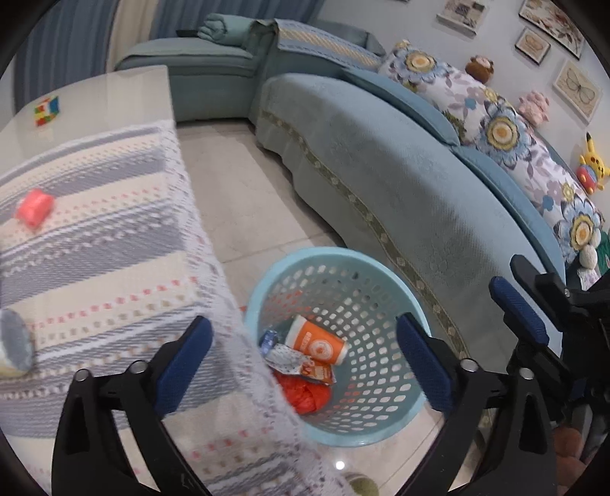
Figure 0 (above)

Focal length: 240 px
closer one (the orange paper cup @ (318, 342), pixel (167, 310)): Pixel (167, 310).
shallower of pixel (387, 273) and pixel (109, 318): Pixel (109, 318).
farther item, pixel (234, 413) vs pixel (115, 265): Pixel (115, 265).
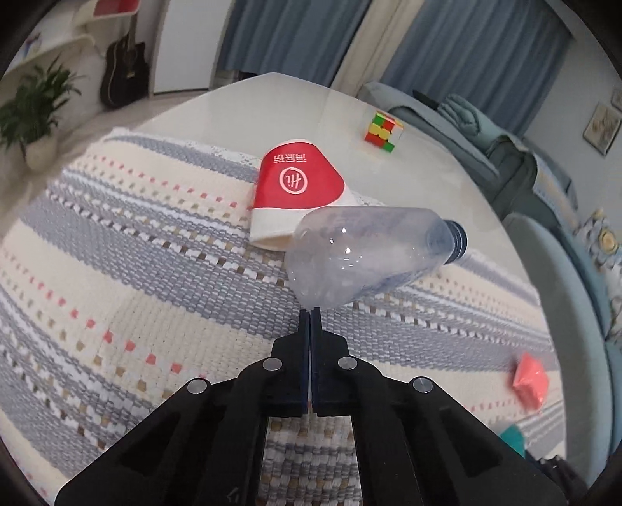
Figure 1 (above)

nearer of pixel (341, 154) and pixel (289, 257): Pixel (289, 257).
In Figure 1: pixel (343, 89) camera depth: 154.0 centimeters.
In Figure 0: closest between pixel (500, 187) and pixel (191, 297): Pixel (191, 297).
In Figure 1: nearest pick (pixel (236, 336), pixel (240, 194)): Pixel (236, 336).
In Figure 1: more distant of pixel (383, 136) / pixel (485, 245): Pixel (383, 136).
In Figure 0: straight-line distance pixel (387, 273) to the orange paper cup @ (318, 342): 18.5 centimeters.
